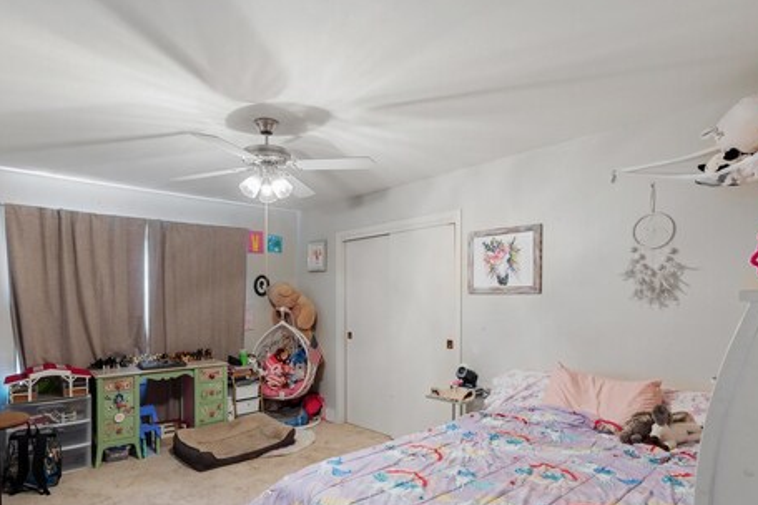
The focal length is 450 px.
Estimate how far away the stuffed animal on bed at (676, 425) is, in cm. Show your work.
Edge pixels: (651, 429), (701, 429)
Physical size ≈ 24.6 cm
Size in pixels = 701 − 651 = 50 px
Distance from the camera = focal length × physical size ÷ size in pixels = 450 × 24.6 ÷ 50 = 221.4 cm
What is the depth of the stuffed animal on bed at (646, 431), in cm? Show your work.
Edge pixels: (620, 441), (662, 441)
Physical size ≈ 21.0 cm
Size in pixels = 662 − 620 = 42 px
Distance from the camera = focal length × physical size ÷ size in pixels = 450 × 21.0 ÷ 42 = 225.0 cm
